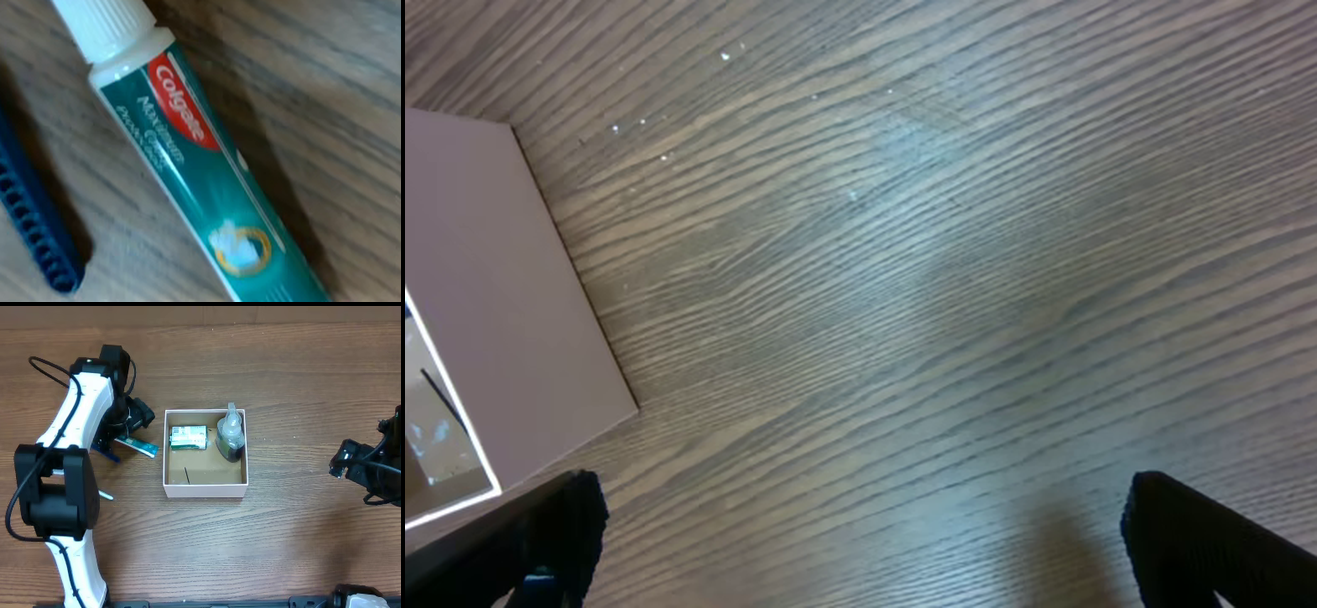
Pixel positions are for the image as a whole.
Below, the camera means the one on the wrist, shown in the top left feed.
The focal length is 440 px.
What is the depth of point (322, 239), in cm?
13.6
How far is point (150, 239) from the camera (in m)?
0.14
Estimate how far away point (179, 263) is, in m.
0.14
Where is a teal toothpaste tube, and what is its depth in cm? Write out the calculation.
Pixel: (209, 181)
Edge pixels: (166, 193), (236, 149)
Span in pixels = sqrt((236 - 166)^2 + (193 - 149)^2) = 83 px
Actual span ≈ 2.0 cm
Depth = focal length * actual span / span in pixels = 440 * 2.0 / 83 = 10.6 cm
